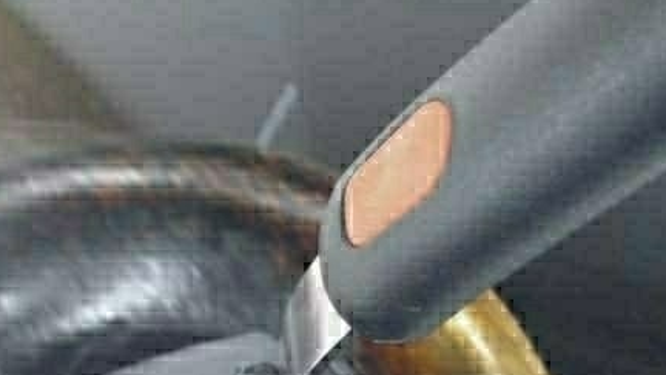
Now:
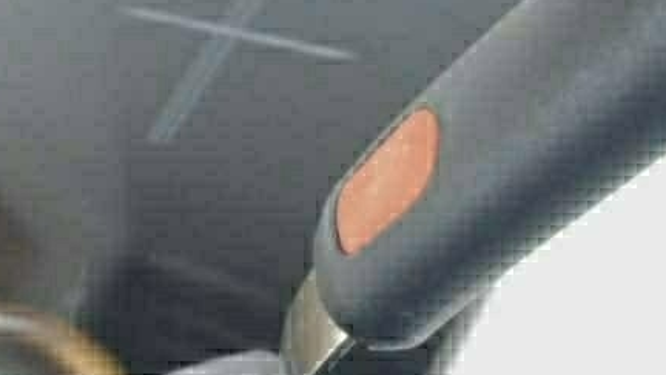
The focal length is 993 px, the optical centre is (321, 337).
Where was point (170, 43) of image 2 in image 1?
out of view
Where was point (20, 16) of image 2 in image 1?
out of view
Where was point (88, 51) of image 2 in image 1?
out of view
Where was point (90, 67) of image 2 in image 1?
out of view
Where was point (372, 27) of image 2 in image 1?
out of view
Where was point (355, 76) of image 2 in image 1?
out of view
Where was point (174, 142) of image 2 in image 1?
out of view
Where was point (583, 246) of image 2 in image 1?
out of view
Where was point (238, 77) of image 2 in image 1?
out of view
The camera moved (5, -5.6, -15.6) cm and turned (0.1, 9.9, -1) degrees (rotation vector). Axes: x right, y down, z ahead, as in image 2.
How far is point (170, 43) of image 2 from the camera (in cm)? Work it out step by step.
Same point in image 1: out of view, so can't triangulate
Depth ~ 43.8 cm
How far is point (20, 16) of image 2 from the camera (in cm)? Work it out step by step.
Same point in image 1: out of view, so can't triangulate
Depth ~ 47.4 cm
